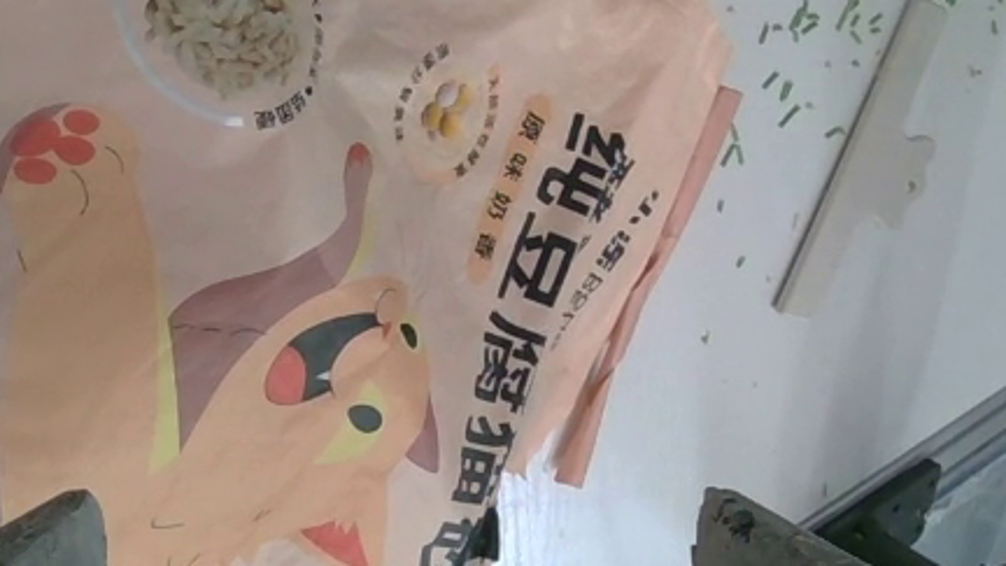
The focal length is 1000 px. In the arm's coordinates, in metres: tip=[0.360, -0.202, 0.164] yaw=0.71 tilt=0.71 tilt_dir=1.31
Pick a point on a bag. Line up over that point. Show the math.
Bag: at (227, 117)
Spot straight below the gripper: (150, 300)
Gap right in the image ≈ 0.023 m
Gap up in the image ≈ 0.036 m
Image right, in the arm's axes = (cos(yaw), sin(yaw)) = (cos(0.71), sin(0.71)) = (0.758, 0.652)
Image up, in the arm's axes = (-sin(yaw), cos(yaw)) = (-0.652, 0.758)
Move = gap right * image right + gap up * image up = 0.023 * (0.758, 0.652) + 0.036 * (-0.652, 0.758) = (-0.006, 0.042) m
New position = tip + move = (0.360, -0.202) + (-0.006, 0.042) = (0.354, -0.160) m
Distance to move = sqrt((-0.006)^2 + 0.042^2) = 0.042 m
Already lined up (within 0.02 m)? 0.042 >= 0.02, so no
